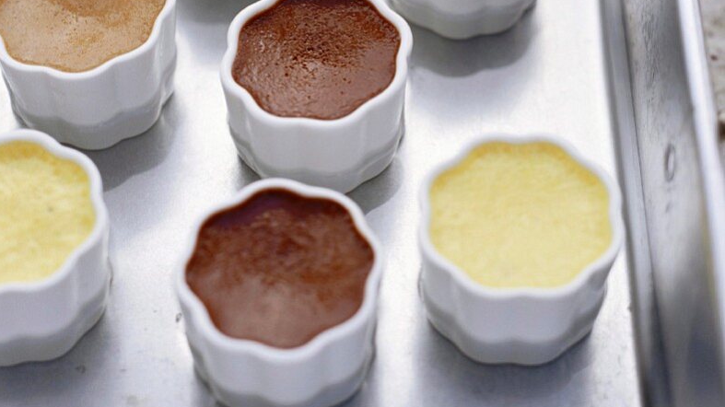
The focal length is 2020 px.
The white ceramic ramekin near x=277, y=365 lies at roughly 61 centimetres from the camera.
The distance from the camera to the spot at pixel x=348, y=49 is 70 centimetres.
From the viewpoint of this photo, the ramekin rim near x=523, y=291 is 62 centimetres away.
